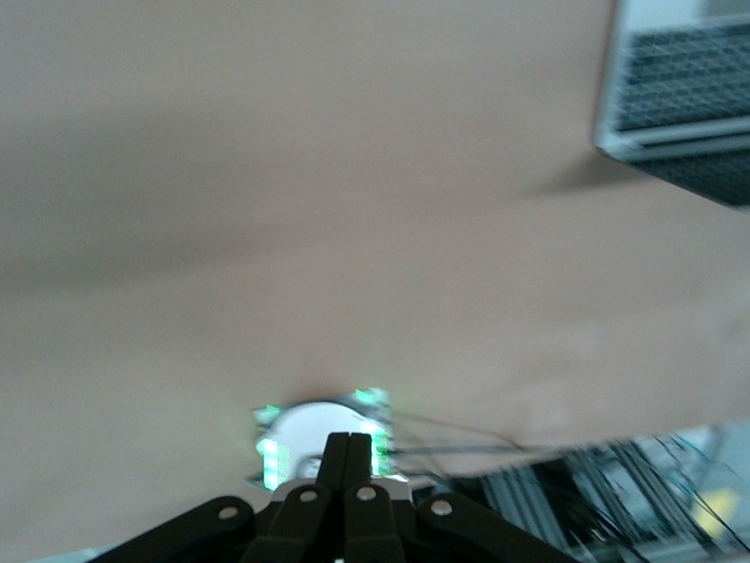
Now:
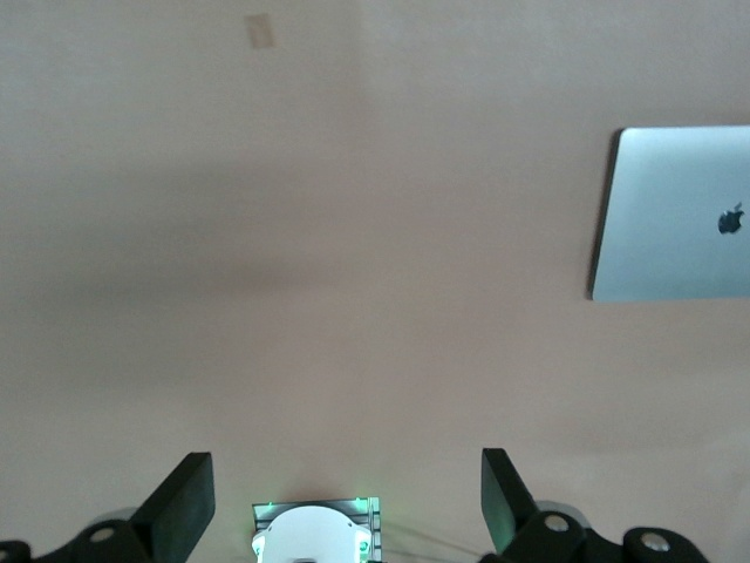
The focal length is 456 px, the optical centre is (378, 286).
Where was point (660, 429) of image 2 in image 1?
[665, 286]
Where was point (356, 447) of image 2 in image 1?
[356, 338]
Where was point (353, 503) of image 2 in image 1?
[357, 396]
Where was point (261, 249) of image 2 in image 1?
[222, 115]
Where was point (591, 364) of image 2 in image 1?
[598, 222]
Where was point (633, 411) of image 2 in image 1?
[639, 269]
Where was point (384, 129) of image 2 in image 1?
out of view
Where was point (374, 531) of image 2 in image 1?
[386, 424]
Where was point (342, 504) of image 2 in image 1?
[346, 398]
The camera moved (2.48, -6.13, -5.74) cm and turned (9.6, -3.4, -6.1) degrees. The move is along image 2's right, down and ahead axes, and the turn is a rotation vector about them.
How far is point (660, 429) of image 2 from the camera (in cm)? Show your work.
Same point in image 1: (665, 286)
Lens distortion: small
Corrected for the turn = (665, 286) rotated by (-9.6, 3.4, 6.1) degrees = (705, 399)
Shift in x = 705 - 660 = 45 px
Pixels from centre = 705 - 378 = 327 px
Depth = (focal length * move right - pixels from centre * move ahead) / shift = (456 * 2.48 - 327 * (-5.74)) / 45 = (1130.88 - (-1876.98)) / 45 = 3007.86 / 45 = 66.8 cm
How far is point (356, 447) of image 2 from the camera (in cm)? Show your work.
Same point in image 1: (356, 338)
Lens distortion: small
Corrected for the turn = (356, 338) rotated by (-9.6, 3.4, 6.1) degrees = (373, 416)
Shift in y = 416 - 447 = -31 px
Pixels from centre = 416 - 286 = 130 px
Depth = (focal length * move down - pixels from centre * move ahead) / shift = (456 * (-6.13) - 130 * (-5.74)) / (-31) = (-2795.28 - (-746.2)) / (-31) = -2049.08 / (-31) = 66.1 cm
